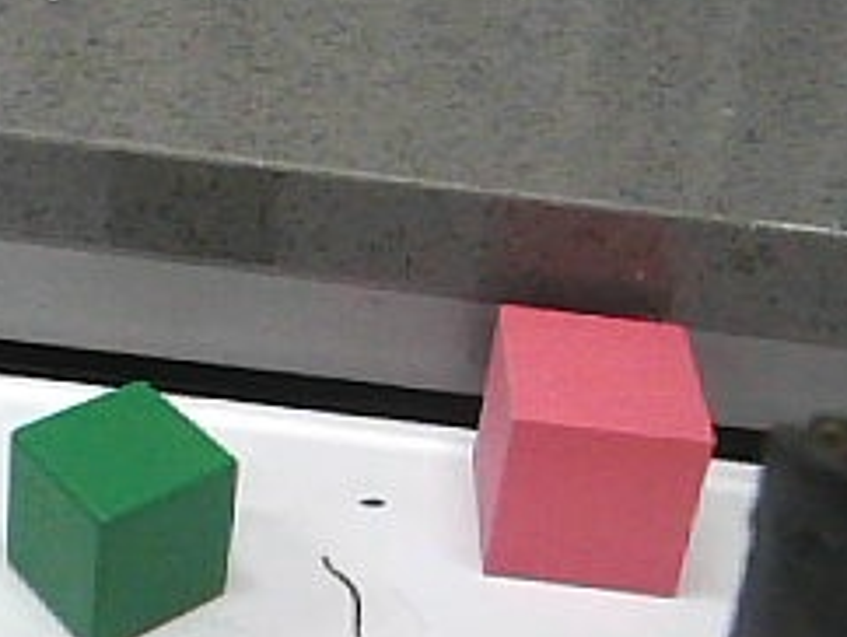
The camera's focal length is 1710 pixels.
(1) Sweeping the red block at <593, 449> closer to the green cube at <120, 491>: fingers go on which side of the red block at <593, 449>, right or left, in the camera view?
A. right B. left
Solution: A.
(2) Suppose a sheet of paper hides the photo's right half. Would most of the green cube at <120, 491> be hidden?
A. no B. yes
Solution: A.
